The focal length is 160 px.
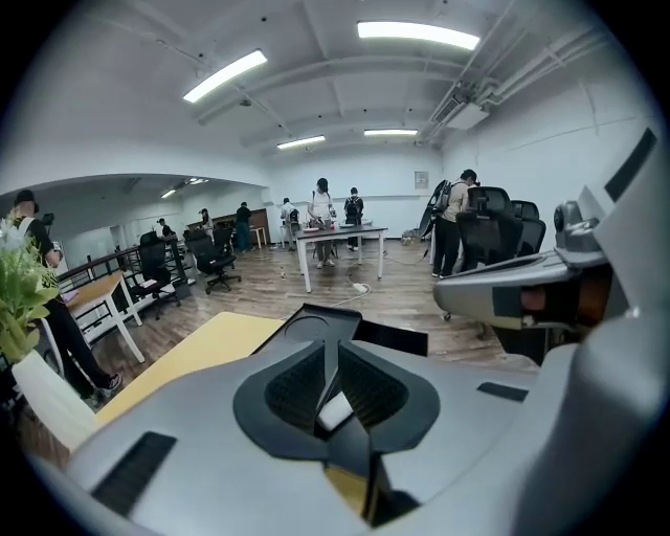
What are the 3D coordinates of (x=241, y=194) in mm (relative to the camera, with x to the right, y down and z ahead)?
(-3408, -2640, 5095)

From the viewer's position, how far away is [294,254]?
407.8cm

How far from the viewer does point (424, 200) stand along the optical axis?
460.4 cm

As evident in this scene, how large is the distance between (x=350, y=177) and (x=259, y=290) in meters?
4.379

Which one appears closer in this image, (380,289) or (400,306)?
(400,306)

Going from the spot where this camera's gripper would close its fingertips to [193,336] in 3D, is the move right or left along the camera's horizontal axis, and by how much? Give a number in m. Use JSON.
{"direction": "left", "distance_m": 0.411}

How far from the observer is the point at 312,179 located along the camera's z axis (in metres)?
4.863

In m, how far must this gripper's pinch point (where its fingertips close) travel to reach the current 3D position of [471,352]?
1.496

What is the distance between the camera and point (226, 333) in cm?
37.2

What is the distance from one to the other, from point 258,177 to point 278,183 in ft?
2.696

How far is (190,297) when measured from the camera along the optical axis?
202.1cm

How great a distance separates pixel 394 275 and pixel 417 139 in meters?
4.373

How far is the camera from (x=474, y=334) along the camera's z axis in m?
1.074

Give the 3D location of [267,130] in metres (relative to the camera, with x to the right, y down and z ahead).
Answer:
(-1.776, -3.644, 3.310)

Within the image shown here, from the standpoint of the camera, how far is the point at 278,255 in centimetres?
412.5

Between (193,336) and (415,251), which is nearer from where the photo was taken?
(193,336)

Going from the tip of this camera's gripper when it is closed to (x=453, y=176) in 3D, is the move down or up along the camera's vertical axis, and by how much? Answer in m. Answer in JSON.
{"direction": "up", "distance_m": 2.544}

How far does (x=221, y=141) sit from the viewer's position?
2.802 meters

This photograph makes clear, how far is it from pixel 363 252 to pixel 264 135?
4.206 m

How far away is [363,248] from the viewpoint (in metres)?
4.297

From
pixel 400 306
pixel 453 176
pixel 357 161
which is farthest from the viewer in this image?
pixel 357 161

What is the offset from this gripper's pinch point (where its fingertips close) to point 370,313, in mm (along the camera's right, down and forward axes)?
(373, 451, 1481)

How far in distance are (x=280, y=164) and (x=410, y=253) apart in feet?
16.545

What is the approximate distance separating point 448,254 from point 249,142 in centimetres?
544.0

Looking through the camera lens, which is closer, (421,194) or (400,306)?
(400,306)

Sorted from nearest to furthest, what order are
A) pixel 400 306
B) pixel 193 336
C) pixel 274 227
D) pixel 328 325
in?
1. pixel 328 325
2. pixel 193 336
3. pixel 400 306
4. pixel 274 227

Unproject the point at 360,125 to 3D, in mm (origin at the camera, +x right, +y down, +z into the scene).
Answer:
(666, -3450, 3106)
